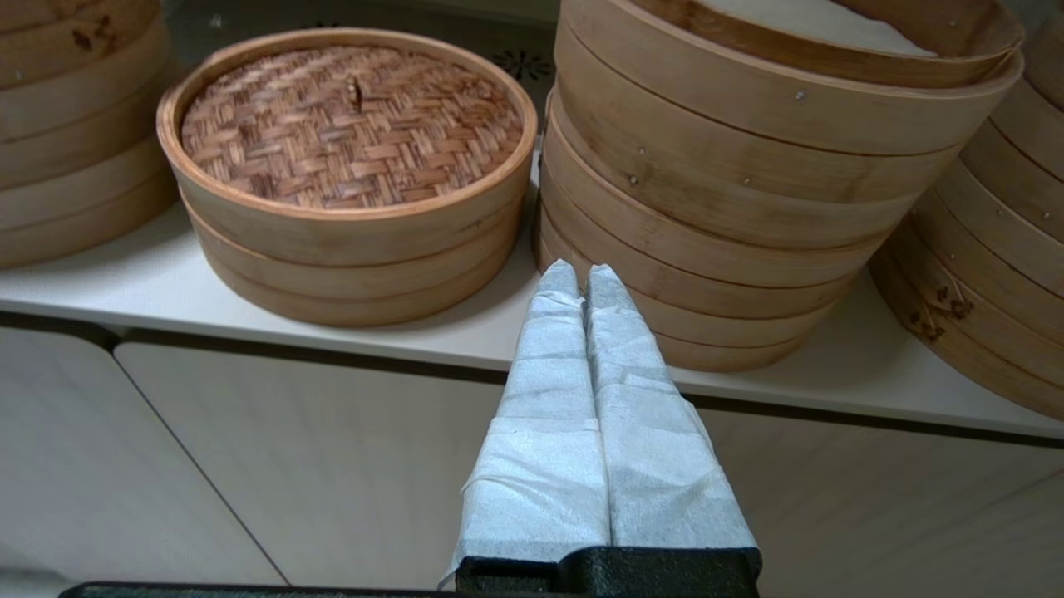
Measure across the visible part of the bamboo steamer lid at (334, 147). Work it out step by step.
Real size ≈ 24.1 cm
Endpoints: (164, 147), (532, 147)
Size in pixels = 532 - 164 = 368 px
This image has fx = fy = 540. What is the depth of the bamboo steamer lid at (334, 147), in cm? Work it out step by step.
Depth = focal length * real size / size in pixels = 540 * 24.1 / 368 = 35.4 cm
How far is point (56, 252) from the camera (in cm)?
40.6
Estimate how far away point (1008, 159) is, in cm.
37.6
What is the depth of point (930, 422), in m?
0.417
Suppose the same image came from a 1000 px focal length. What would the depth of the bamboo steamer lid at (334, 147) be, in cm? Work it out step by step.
Depth = focal length * real size / size in pixels = 1000 * 24.1 / 368 = 65.5 cm
